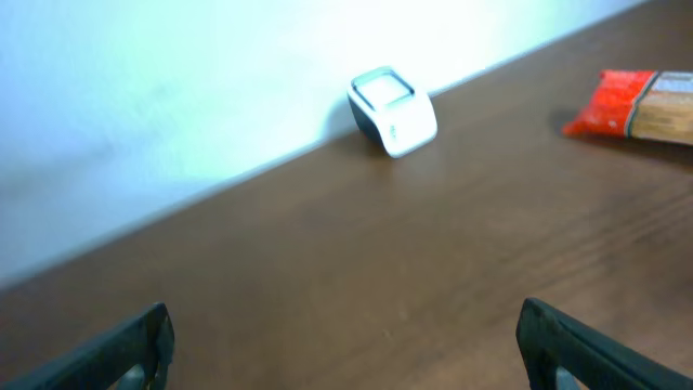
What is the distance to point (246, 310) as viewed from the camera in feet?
1.20

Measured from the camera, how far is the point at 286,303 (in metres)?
0.36

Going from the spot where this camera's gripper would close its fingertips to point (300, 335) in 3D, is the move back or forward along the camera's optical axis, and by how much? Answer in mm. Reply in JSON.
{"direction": "forward", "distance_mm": 229}

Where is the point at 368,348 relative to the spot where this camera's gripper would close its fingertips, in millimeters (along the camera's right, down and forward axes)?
(19, 95, 202)

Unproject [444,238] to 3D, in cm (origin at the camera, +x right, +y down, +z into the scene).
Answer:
(10.1, 4.5, 36.9)

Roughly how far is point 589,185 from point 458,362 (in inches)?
9.63

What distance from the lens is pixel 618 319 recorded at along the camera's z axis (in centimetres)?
26.0

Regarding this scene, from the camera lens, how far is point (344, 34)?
1.807 feet

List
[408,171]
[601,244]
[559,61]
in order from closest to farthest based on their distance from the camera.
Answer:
1. [601,244]
2. [408,171]
3. [559,61]

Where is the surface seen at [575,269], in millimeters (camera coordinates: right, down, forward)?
(197, 63, 301)

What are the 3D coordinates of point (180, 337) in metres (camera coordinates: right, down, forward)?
(-0.174, 0.147, 0.362)

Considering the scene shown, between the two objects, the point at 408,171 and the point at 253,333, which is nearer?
the point at 253,333

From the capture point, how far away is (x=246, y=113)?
557mm

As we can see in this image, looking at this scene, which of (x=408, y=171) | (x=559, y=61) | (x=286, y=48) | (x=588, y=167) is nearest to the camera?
(x=588, y=167)

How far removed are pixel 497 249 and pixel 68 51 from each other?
0.57m

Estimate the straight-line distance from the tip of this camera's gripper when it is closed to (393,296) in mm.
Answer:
248

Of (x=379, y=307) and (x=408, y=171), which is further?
(x=408, y=171)

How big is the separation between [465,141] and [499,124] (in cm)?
6.2

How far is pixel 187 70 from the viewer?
50.0 cm

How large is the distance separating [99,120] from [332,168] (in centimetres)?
33.9

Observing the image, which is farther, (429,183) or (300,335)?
(429,183)

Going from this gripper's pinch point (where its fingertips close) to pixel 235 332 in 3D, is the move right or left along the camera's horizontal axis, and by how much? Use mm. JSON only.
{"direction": "left", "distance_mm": 111}

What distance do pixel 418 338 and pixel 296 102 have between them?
41.9cm

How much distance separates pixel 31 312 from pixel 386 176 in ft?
1.68

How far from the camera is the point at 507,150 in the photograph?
1.504 feet

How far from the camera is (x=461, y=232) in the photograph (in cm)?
37.1

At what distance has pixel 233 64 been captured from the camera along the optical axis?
51.7cm
